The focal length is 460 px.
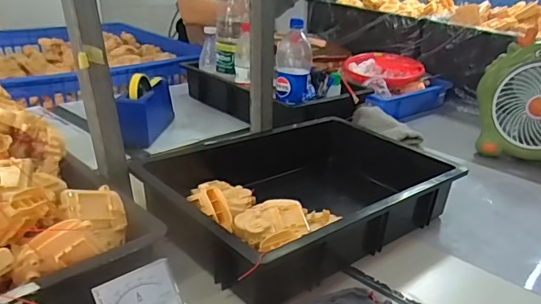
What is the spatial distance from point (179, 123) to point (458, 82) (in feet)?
2.688

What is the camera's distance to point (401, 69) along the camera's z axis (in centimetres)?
134.4

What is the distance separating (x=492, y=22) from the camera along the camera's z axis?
1308 mm

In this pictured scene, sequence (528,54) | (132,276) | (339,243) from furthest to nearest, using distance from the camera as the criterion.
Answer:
1. (528,54)
2. (339,243)
3. (132,276)

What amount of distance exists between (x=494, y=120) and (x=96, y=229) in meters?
0.867

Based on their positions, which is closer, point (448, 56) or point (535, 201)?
point (535, 201)

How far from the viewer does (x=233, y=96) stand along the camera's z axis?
1143 mm

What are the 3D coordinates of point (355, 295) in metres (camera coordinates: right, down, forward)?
(0.105, 0.176, 0.542)

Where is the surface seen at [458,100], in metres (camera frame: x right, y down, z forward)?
(0.563, -0.152, 1.359)

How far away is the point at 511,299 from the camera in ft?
1.970

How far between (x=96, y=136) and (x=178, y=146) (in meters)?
0.380

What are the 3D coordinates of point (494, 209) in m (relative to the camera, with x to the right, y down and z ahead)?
(0.414, 0.106, 0.817)

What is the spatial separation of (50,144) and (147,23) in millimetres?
1933

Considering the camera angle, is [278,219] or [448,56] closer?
[278,219]

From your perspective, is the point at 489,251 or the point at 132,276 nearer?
the point at 132,276

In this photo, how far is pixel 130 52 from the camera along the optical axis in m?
1.537

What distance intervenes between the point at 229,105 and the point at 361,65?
17.73 inches

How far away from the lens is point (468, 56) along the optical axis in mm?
1311

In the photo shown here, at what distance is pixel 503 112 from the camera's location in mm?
1015

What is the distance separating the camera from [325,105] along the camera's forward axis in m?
1.103

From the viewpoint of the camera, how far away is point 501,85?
39.59 inches

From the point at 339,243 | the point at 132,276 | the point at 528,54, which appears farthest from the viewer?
the point at 528,54

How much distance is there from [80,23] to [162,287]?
35.1cm
